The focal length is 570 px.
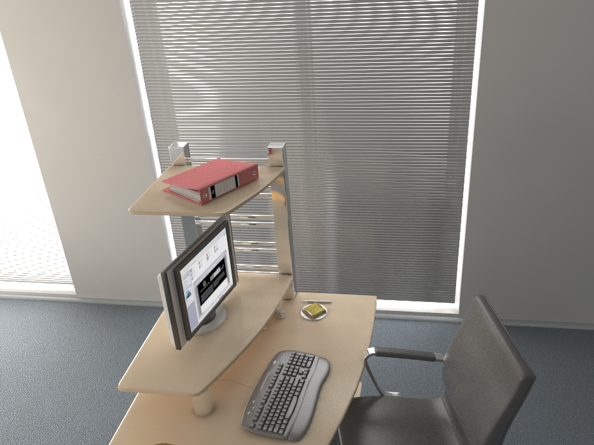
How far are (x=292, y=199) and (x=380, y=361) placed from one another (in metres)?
1.17

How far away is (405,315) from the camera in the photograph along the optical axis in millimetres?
3891

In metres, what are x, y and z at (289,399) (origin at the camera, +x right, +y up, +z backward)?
(-0.03, -0.71, -2.30)

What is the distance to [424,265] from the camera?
3.78 metres

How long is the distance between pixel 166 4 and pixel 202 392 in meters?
2.21

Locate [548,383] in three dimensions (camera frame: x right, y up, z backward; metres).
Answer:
(1.46, -0.93, -3.30)

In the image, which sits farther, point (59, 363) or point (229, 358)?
point (59, 363)

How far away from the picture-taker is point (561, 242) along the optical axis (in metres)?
3.45

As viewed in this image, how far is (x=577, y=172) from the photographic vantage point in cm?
323

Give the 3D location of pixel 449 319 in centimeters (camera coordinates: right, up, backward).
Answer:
(103, -66, -383)

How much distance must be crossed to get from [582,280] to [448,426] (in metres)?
1.67

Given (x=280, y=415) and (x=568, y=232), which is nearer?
(x=280, y=415)

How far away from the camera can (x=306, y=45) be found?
3.22m

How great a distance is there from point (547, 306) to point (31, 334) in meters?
3.51

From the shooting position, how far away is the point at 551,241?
346 centimetres

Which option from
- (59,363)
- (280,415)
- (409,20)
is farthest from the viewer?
(59,363)

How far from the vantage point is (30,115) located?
12.0ft

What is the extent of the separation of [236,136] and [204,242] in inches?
52.9

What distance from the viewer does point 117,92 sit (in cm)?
348

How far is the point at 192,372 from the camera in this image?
2.28m

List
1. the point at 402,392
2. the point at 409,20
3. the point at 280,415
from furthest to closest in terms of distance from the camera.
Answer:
the point at 402,392 > the point at 409,20 > the point at 280,415

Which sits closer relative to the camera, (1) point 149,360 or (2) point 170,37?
(1) point 149,360

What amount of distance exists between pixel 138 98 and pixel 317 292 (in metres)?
1.76
